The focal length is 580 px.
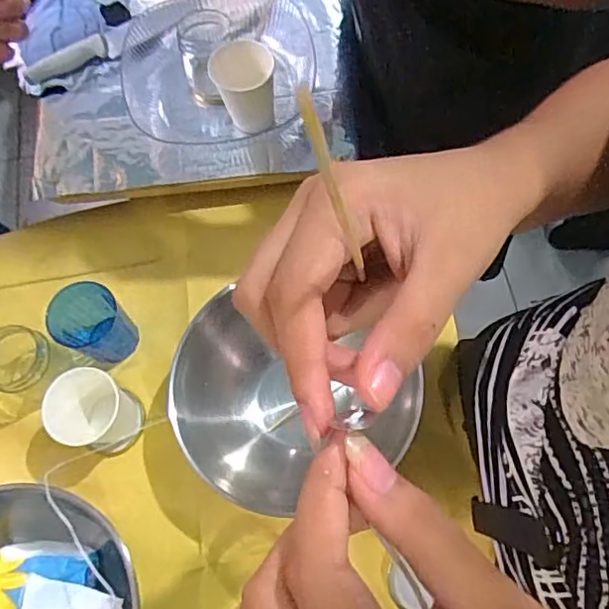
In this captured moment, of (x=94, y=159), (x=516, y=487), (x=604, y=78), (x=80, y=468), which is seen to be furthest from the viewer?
(x=94, y=159)

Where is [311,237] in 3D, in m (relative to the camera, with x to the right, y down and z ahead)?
(0.003, -0.021, 0.181)

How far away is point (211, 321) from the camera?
0.51 m

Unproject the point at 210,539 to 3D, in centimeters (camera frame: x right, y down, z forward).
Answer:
(-9.4, 23.8, 60.1)

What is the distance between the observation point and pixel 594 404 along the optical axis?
27.1 cm

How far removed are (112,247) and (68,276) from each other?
0.06 metres

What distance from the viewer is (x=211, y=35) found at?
735mm

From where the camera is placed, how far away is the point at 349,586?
144mm

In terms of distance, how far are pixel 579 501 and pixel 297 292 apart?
22.2 centimetres

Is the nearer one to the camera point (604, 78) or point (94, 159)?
point (604, 78)

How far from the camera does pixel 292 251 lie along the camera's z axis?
0.605ft

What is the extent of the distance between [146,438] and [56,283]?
0.730 ft

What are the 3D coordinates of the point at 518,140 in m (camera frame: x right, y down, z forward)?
(0.102, -0.078, 0.267)

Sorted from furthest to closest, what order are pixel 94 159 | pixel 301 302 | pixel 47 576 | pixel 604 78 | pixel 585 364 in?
pixel 94 159 > pixel 47 576 > pixel 604 78 > pixel 585 364 > pixel 301 302

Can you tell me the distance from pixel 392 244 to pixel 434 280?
0.02 metres

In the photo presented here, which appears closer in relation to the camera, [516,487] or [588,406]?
[588,406]

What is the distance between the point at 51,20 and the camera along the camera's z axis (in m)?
0.81

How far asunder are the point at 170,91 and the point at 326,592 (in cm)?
72.9

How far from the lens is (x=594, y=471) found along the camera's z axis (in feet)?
0.94

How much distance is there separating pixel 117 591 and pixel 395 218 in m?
0.53

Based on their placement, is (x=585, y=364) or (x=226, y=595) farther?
(x=226, y=595)

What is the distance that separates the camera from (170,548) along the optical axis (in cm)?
59.9

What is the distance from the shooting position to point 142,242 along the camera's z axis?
72.7 cm
